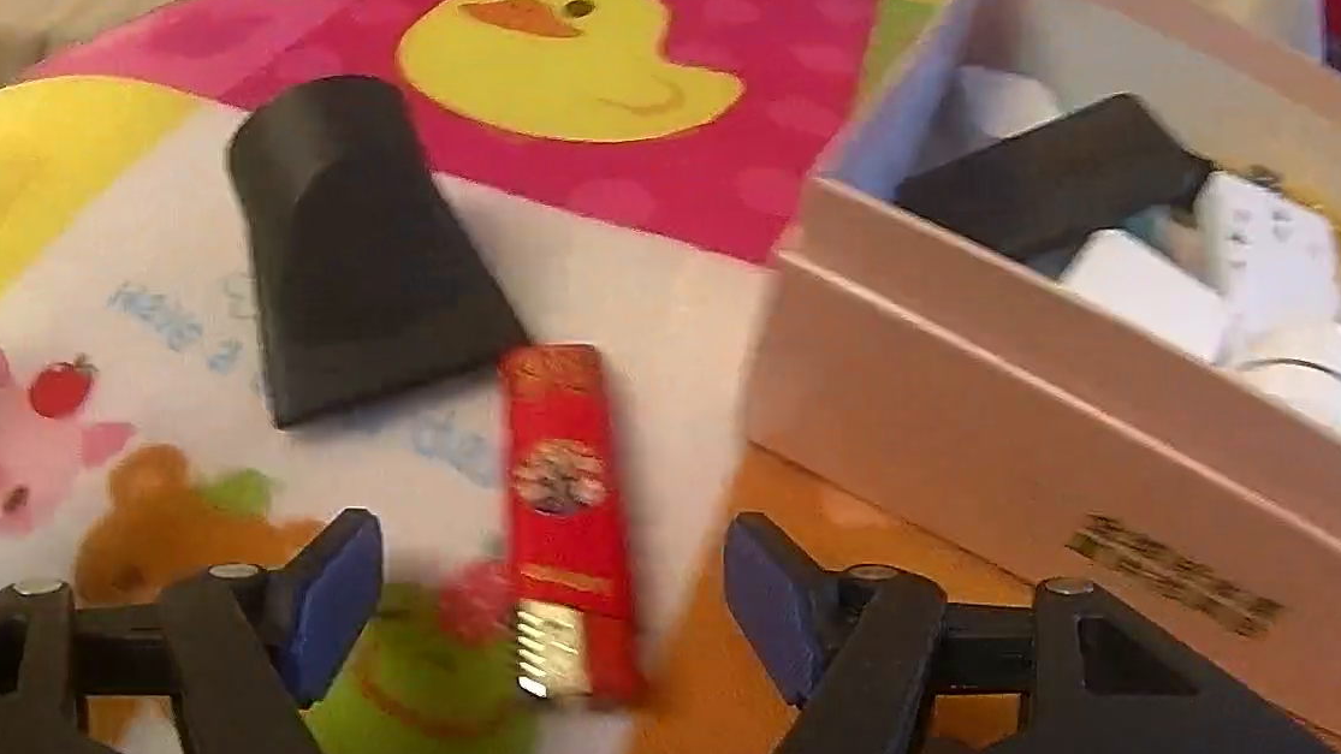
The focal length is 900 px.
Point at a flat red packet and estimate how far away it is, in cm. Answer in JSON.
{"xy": [571, 517], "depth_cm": 16.0}
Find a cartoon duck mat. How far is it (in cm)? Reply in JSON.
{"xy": [562, 46], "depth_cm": 30.1}
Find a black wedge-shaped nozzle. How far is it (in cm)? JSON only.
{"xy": [362, 250], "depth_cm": 18.3}
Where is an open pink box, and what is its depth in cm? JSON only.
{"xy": [1126, 453], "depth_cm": 12.3}
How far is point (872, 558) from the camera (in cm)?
16.3
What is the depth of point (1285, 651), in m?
0.118
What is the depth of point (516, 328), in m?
0.194
